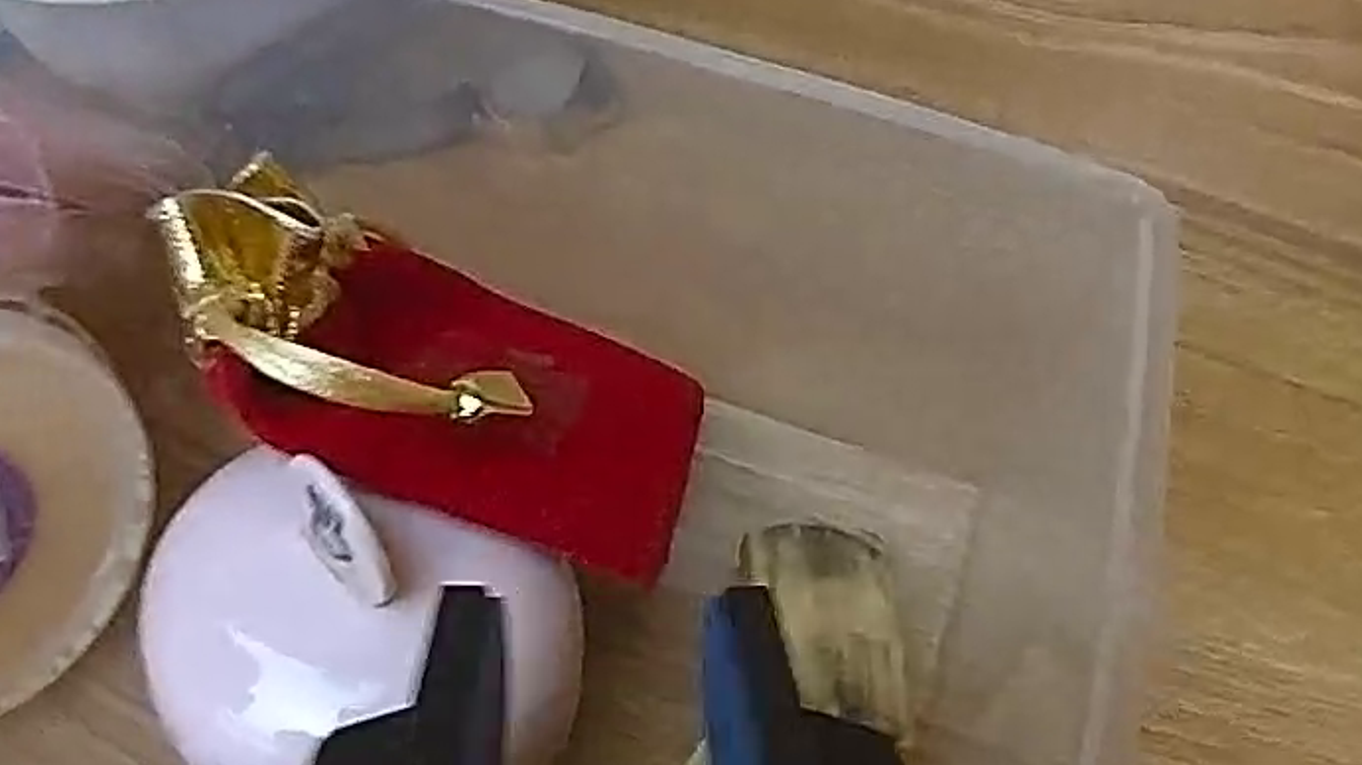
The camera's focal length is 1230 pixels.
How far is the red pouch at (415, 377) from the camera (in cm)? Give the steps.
Real span ~ 8.0 cm
Edge pixels: (167, 250), (678, 512)
Span in pixels = sqrt((678 - 167)**2 + (512 - 250)**2) = 574 px
Distance from the camera = focal length * real span / span in pixels = 1230 * 8.0 / 574 = 17.1 cm
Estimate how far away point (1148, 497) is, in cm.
12.9
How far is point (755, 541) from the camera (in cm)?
19.6
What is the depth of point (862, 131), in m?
0.174
